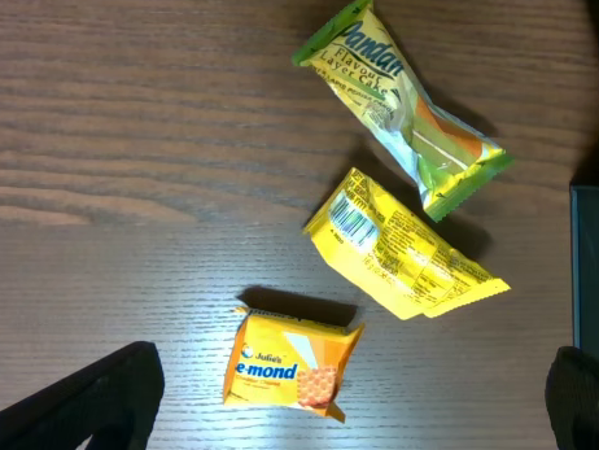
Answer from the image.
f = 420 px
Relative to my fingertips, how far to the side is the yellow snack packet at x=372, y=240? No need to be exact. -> right: 1 cm
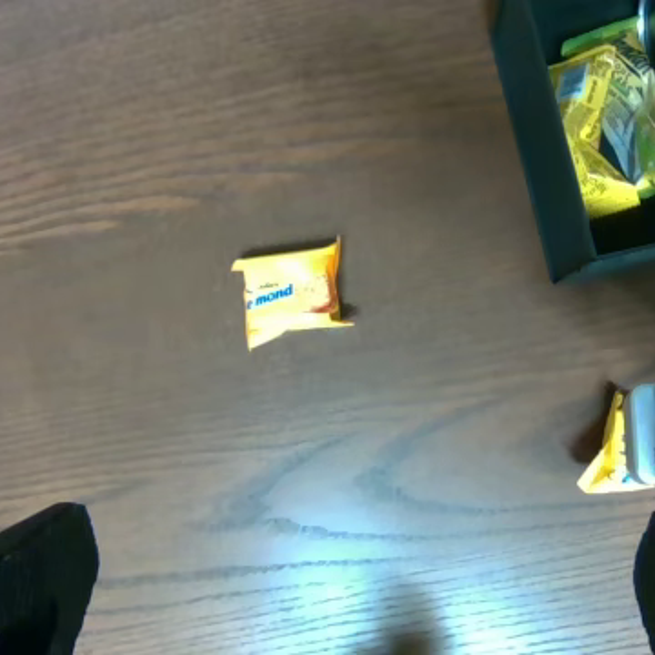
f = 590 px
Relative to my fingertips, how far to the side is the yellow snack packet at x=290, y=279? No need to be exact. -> left: 5 cm
